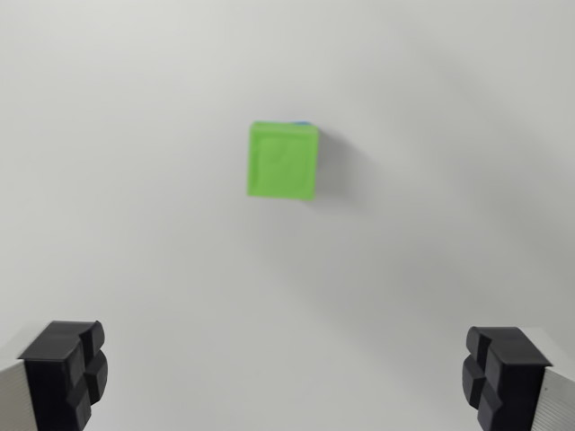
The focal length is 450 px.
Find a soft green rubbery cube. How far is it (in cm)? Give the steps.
Location: (282, 147)
Edges: (249, 157), (316, 162)
Span in pixels = sqrt((316 - 249)**2 + (162 - 157)**2) = 67 px
Physical span ~ 5.2 cm
Depth = focal length * physical span / span in pixels = 450 * 5.2 / 67 = 34.9 cm
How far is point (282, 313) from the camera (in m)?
0.486
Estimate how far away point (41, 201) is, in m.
0.456
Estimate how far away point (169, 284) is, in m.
0.476
